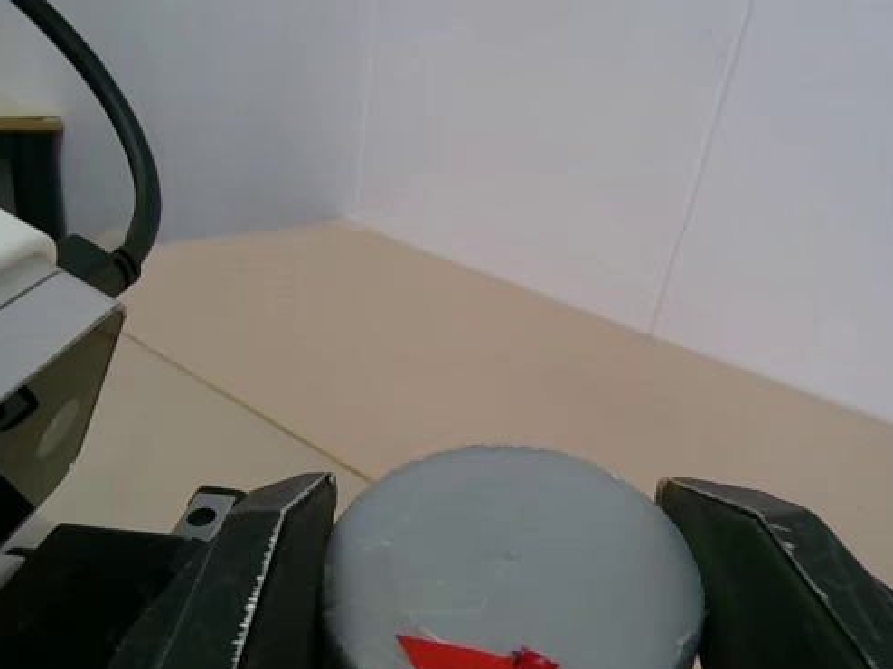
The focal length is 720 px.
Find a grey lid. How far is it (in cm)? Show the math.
Location: (512, 608)
Endpoints: (324, 613), (702, 613)
Apparent span = 702 − 324 = 378 px
Real span ≈ 4.3 cm
Depth = focal length × real span / apparent span = 720 × 4.3 / 378 = 8.2 cm
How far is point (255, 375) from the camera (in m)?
0.45
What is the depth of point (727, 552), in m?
0.08
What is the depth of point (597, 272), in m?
0.64
